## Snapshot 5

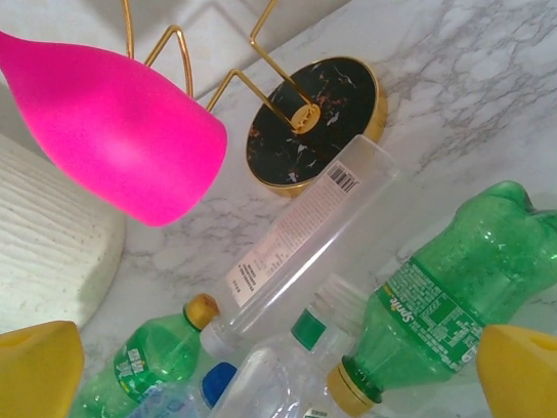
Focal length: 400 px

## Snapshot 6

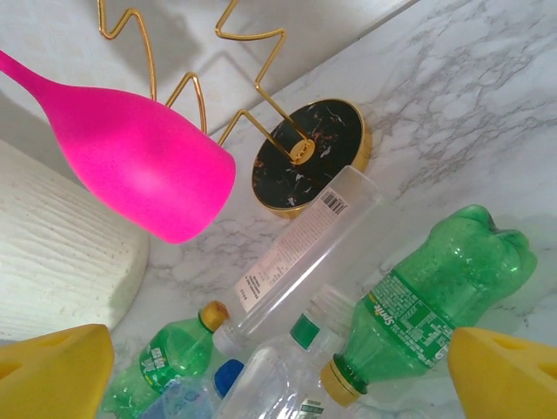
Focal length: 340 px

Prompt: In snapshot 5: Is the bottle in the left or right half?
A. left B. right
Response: B.

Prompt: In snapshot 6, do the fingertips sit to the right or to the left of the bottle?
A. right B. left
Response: B.

